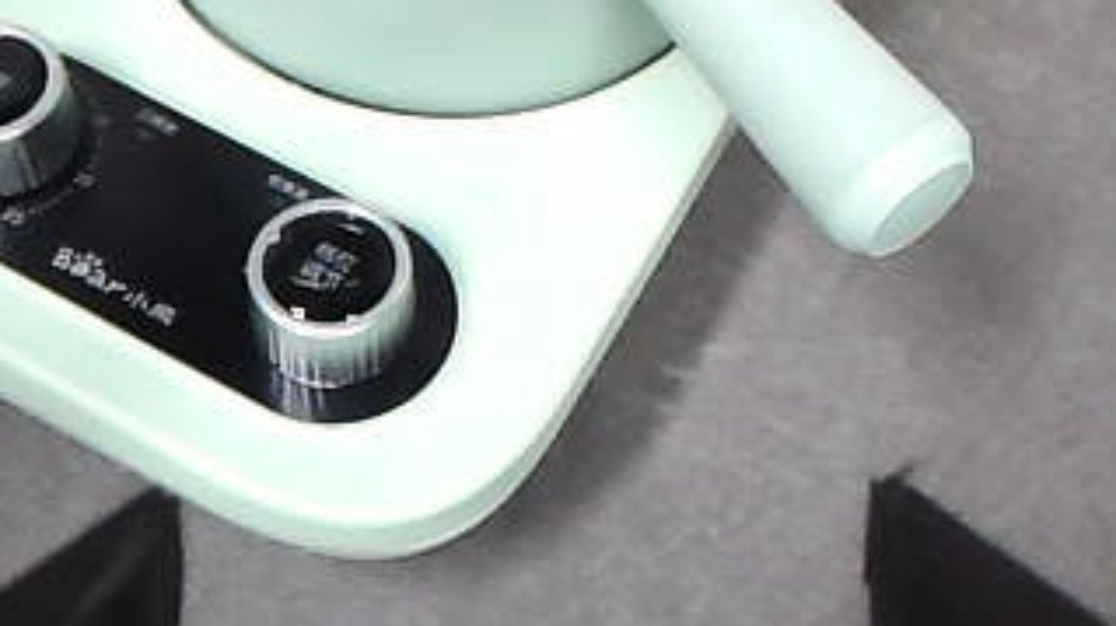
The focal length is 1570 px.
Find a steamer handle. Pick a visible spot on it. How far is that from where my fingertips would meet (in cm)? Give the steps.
Where the fingertips would meet: at (534, 538), depth ≈ 12.3 cm
Steamer handle: at (848, 127), depth ≈ 28.3 cm
Forward = object depth - fingertip depth = 28.3 - 12.3 = 16.0 cm
Right of the fingertips ≈ 5.8 cm
Down from the fingertips ≈ -3.5 cm
Total distance = √(forward² + right² + down²) = √(16.0² + 5.8² + (-3.5)²) = 17.4 cm
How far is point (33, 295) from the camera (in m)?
0.32
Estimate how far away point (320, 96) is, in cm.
36.0
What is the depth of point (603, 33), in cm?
34.2
